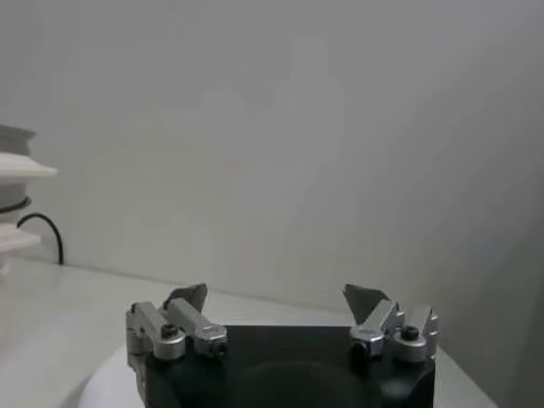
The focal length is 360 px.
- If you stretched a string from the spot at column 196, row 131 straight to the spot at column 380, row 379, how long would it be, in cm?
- 52.1 cm
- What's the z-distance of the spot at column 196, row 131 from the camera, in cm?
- 59.1 cm
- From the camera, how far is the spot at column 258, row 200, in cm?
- 59.6 cm
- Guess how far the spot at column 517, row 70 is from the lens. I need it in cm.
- 55.9 cm
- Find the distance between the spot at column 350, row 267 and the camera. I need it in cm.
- 60.0 cm
